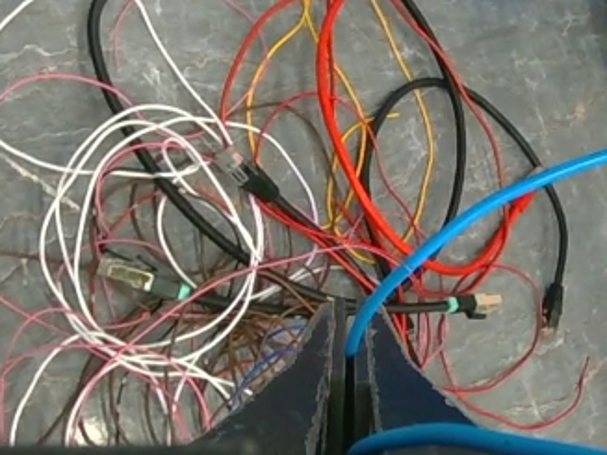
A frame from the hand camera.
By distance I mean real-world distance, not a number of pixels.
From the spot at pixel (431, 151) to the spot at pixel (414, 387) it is 42 centimeters.
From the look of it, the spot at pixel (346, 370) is 10 centimeters from the camera.
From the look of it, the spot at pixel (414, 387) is 9 centimeters from the camera.
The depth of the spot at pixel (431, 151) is 50 centimeters.
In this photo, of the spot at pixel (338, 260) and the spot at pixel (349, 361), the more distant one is the spot at pixel (338, 260).
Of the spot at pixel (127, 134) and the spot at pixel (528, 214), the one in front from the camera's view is the spot at pixel (127, 134).
